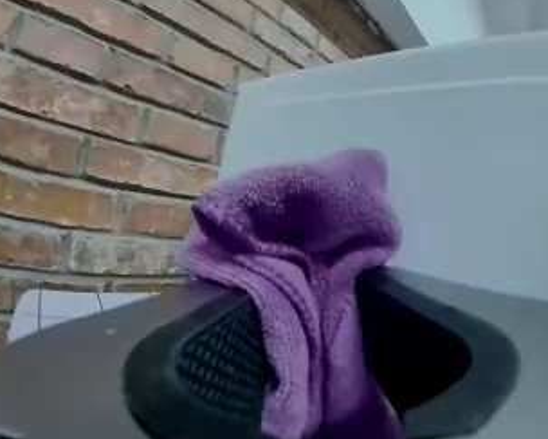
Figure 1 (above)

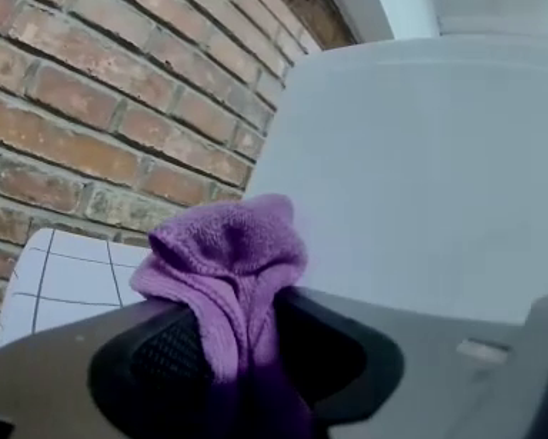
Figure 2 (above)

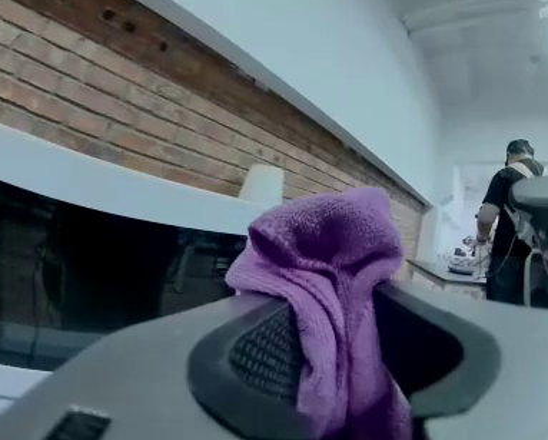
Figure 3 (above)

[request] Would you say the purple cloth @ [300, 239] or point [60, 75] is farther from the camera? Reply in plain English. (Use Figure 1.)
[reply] Of the purple cloth @ [300, 239] and point [60, 75], the camera is farther from point [60, 75].
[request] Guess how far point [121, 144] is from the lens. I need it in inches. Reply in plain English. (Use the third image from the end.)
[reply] Point [121, 144] appears at a camera distance of 12.8 in.
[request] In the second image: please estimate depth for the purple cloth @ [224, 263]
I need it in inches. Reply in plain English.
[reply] Looking through the camera, the purple cloth @ [224, 263] is about 3.3 in away.
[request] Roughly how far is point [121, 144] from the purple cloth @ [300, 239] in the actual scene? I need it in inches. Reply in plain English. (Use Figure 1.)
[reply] Between point [121, 144] and the purple cloth @ [300, 239], the distance is 12.5 in.
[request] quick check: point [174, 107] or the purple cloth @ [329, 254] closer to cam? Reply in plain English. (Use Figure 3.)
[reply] Comparing point [174, 107] with the purple cloth @ [329, 254], the nearer to the camera is the purple cloth @ [329, 254].
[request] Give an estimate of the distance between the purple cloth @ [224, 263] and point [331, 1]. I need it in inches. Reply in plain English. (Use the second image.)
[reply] Taking depth into account, the purple cloth @ [224, 263] and point [331, 1] are 28.1 in apart.
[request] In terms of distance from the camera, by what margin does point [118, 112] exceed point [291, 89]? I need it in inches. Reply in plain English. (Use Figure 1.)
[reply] The difference in camera distance, point [118, 112] minus point [291, 89], is 5.8 in.
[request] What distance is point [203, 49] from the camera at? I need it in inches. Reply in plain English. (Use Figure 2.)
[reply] Relative to the camera, point [203, 49] sits at a depth of 10.0 in.
